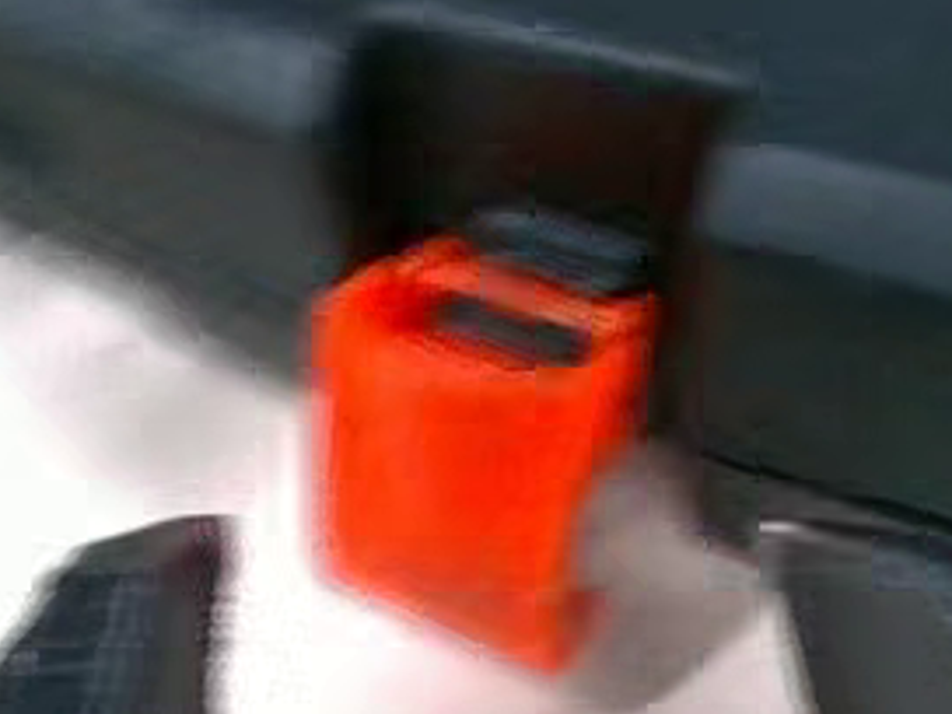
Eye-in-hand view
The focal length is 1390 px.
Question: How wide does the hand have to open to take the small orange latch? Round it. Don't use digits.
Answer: One inch

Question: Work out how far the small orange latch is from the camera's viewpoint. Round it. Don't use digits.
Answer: Five inches

